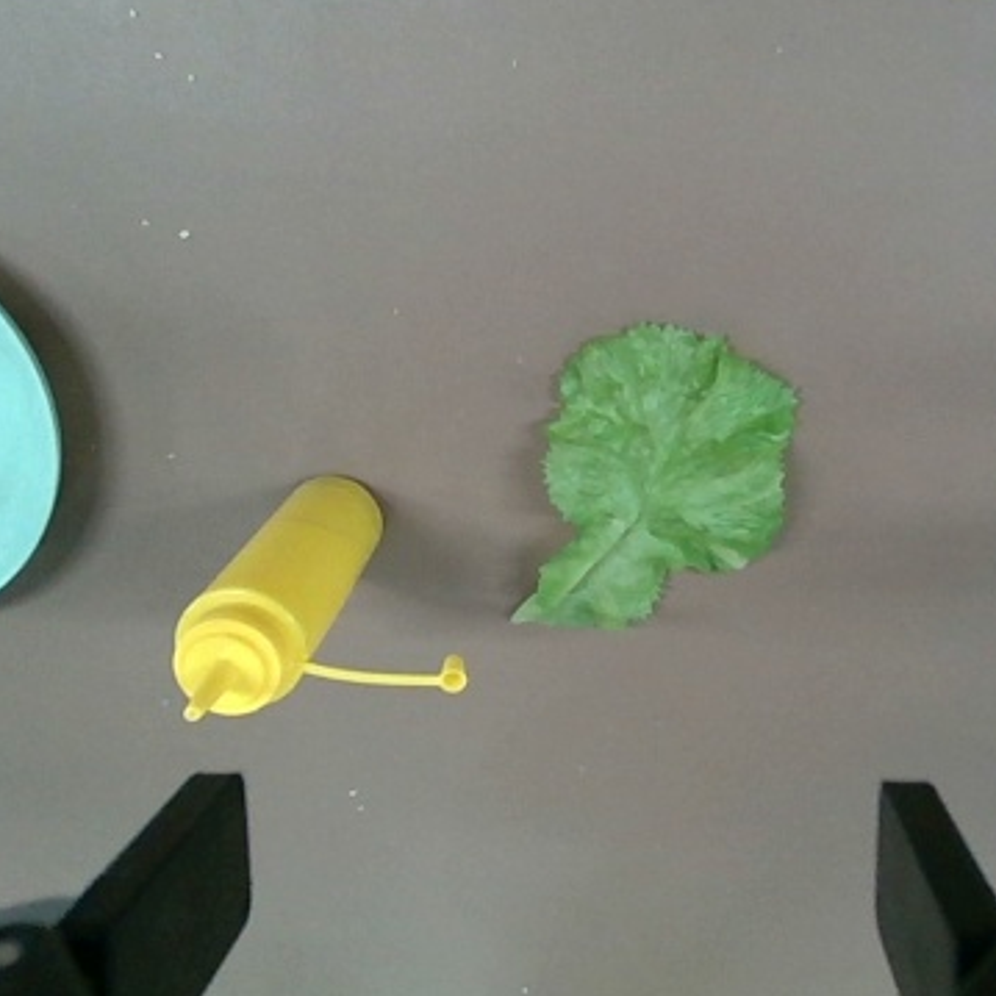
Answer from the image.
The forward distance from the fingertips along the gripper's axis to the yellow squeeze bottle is 23 cm.
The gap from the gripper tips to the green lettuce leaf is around 34 cm.
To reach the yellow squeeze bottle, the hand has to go left.
